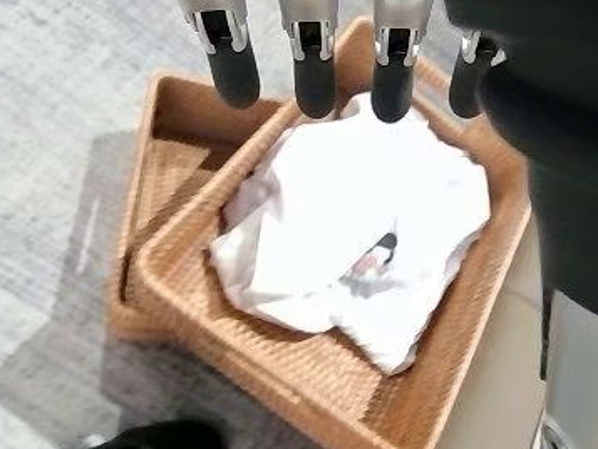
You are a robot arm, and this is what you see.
Could you tell me how far apart the spot at (304,267) and the spot at (391,166) really are? (in centimetres) Leave out the unit. Answer: 13.9
Where along the depth axis is the spot at (391,166), counting from the camera? (in centimetres) Leave out the unit. Answer: 52.3
how far away is the spot at (47,307) from the camera in this shot
(in centimetres) Leave out the unit. Answer: 56.0
Which is nearer to us in this shot, the spot at (304,267) or the spot at (19,221)? Answer: spot at (304,267)
What distance is the spot at (352,64) from the camera at? (in centimetres) Leave out the unit. Answer: 57.7
Distance of the spot at (121,367) from the lens? (in centimetres) Leave out the unit. Answer: 56.6
